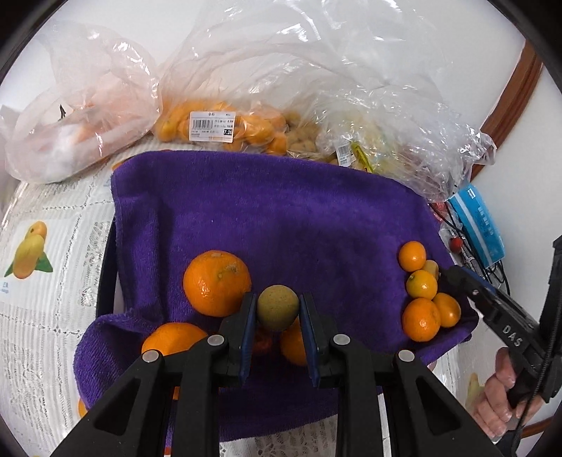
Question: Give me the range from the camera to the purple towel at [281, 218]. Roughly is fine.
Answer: The purple towel at [281, 218] sits 20 centimetres from the camera.

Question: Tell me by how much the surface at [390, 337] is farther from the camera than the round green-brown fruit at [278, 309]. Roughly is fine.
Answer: The surface at [390, 337] is farther from the camera than the round green-brown fruit at [278, 309] by 5 centimetres.

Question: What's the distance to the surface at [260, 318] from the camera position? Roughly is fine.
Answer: The estimated depth of the surface at [260, 318] from the camera is 11 centimetres.

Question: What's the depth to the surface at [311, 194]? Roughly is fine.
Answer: The surface at [311, 194] sits 22 centimetres from the camera.

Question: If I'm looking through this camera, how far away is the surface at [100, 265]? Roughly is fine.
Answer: Relative to the camera, the surface at [100, 265] sits at a depth of 13 centimetres.

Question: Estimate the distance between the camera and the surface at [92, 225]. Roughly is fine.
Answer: The surface at [92, 225] appears at a camera distance of 14 centimetres.

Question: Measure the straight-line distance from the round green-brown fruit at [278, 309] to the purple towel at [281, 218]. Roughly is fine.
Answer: Taking depth into account, the round green-brown fruit at [278, 309] and the purple towel at [281, 218] are 10 centimetres apart.

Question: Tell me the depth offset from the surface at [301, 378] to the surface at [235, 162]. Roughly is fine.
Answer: The surface at [235, 162] is farther from the camera than the surface at [301, 378] by 5 centimetres.

